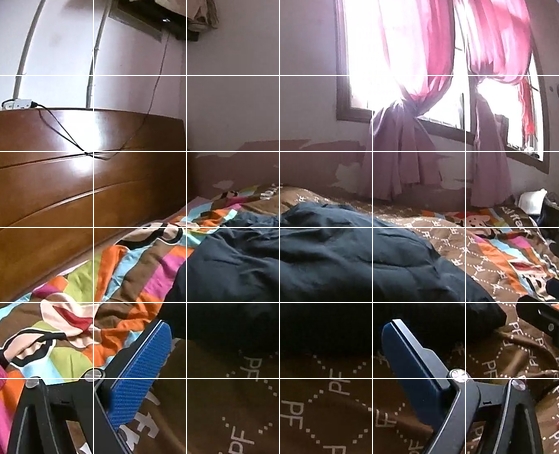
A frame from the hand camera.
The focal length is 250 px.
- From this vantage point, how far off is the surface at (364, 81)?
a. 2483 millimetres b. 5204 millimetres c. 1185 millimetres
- c
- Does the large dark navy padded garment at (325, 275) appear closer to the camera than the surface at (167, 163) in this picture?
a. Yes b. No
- a
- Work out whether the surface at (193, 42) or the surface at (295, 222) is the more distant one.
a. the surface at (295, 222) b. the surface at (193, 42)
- b
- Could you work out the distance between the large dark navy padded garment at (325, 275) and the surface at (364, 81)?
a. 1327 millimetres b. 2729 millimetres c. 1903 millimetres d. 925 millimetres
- a
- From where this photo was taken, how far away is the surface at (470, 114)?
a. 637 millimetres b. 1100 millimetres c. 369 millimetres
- b
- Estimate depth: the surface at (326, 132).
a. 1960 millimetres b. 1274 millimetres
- b
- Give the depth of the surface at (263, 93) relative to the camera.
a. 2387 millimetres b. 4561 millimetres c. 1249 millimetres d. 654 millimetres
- c
